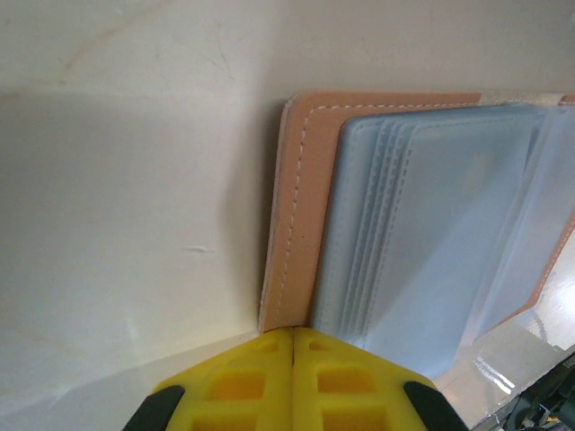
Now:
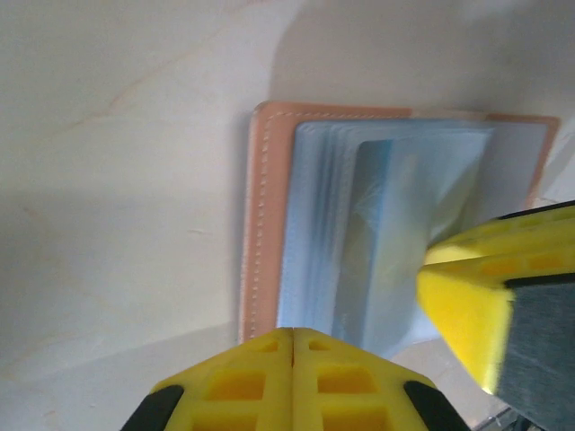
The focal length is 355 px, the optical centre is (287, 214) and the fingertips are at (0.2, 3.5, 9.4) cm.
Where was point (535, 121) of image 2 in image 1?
out of view
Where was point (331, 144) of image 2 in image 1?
[387, 145]
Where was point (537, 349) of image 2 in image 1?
out of view
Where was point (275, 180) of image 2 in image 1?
[312, 191]
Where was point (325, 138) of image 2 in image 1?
[380, 139]
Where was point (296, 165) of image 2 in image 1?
[342, 172]
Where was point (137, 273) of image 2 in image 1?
[114, 304]
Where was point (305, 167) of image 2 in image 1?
[353, 174]
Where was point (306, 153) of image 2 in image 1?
[355, 158]
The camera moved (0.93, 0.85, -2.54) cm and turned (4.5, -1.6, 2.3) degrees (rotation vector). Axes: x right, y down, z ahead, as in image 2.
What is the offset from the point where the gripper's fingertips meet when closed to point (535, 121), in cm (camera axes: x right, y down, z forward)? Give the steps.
In image 1: out of view, so can't triangulate
Depth by eye ≈ 16.2 cm
Right of the camera ≈ 11.5 cm
Down from the camera ≈ -4.3 cm
Offset = (right, down, depth) - fingertips = (11.5, -4.3, 16.2) - (0.2, 3.5, 9.4) = (11.3, -7.8, 6.8) cm
Would closing now pinch that exact spot? no
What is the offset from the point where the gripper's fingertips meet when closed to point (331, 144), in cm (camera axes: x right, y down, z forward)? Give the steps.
In image 1: (387, 145)
Lens distortion: small
Without the rotation = (387, 145) rotated by (-4.5, 1.6, -2.3) degrees = (394, 169)
Disparity in x = 394 - 331 = 63 px
Pixels from centre = 394 - 287 = 107 px
Depth = (focal length · move right - pixels from centre · move ahead) / disparity = (355 · 0.93 - 107 · (-2.54)) / 63 = (330.15 - (-271.78)) / 63 = 601.93 / 63 = 9.6 cm
Right of the camera = (x - centre x) · depth / focal length = (331 - 287) · 9.6 / 355 = 1.2 cm
Down from the camera = (y - centre y) · depth / focal length = (144 - 214) · 9.6 / 355 = -1.9 cm
Offset = (right, down, depth) - fingertips = (1.2, -1.9, 9.6) - (0.2, 3.5, 9.4) = (1.0, -5.4, 0.2) cm
Would closing now pinch that exact spot? no
